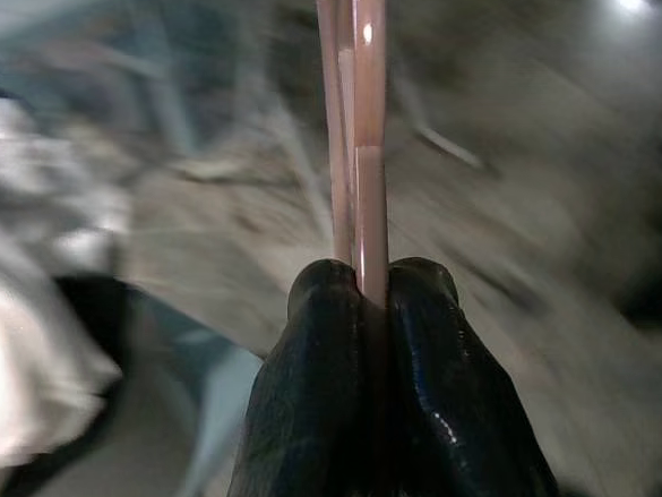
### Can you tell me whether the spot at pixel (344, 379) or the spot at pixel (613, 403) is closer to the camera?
The spot at pixel (344, 379).

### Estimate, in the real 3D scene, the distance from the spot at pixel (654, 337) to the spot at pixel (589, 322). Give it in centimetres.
12.1 cm.

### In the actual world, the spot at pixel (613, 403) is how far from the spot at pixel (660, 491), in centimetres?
15.3 cm.

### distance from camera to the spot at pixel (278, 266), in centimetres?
104.0 cm.

